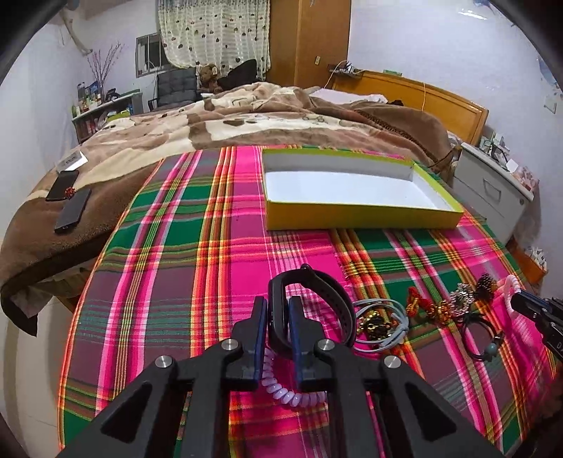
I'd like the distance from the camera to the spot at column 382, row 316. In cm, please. About 14.6 cm
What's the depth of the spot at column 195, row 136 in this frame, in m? About 0.622 m
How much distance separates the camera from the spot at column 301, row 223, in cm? About 21.3 cm
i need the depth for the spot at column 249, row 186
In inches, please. About 11.0 in
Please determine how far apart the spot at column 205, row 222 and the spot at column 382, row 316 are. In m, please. About 0.191 m
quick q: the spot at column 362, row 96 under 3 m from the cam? Yes
